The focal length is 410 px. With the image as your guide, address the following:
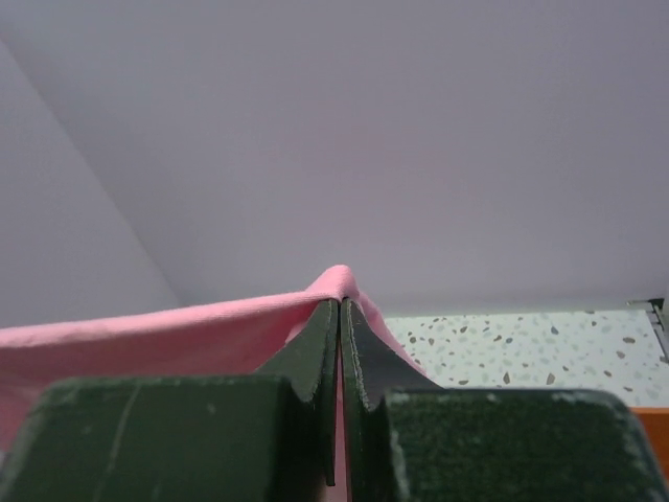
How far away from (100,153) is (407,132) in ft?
2.286

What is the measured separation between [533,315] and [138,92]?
92.2cm

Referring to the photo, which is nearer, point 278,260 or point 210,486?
point 210,486

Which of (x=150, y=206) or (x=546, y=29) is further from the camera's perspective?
(x=150, y=206)

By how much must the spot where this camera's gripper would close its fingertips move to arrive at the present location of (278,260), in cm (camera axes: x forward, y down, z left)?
(85.1, -0.9, 15.5)

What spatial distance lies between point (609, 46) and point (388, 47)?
31.4 centimetres

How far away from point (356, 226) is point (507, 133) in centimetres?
34.4

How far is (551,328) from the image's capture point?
81.8 centimetres

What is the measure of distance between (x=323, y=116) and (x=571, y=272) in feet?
1.888

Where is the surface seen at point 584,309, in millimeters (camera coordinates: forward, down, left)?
(834, 106, -495)

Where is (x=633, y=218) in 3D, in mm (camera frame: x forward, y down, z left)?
(718, -70, -514)

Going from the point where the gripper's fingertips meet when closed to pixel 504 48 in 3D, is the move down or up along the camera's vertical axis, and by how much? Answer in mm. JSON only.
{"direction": "up", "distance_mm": 328}

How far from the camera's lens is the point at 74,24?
29.37 inches

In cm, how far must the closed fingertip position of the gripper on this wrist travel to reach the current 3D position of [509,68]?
61.6

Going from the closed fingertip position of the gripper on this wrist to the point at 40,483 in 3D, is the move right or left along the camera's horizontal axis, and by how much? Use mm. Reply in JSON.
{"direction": "left", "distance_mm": 20}

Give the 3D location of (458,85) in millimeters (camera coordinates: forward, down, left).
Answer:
(653, -275, -184)

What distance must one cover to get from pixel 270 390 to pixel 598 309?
37.47 inches

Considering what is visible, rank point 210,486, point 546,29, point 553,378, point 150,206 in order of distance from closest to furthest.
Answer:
1. point 210,486
2. point 546,29
3. point 553,378
4. point 150,206

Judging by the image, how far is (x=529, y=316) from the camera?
2.823 feet

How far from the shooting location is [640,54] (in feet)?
1.868

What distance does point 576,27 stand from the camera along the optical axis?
56.8 centimetres

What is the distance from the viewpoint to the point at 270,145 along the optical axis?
0.805m

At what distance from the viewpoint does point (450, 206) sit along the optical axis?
79.3 centimetres

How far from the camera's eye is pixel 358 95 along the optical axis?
2.305 feet

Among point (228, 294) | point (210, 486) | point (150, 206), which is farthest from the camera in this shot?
point (228, 294)

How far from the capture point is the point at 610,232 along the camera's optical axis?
0.746m

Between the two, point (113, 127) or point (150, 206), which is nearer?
point (113, 127)
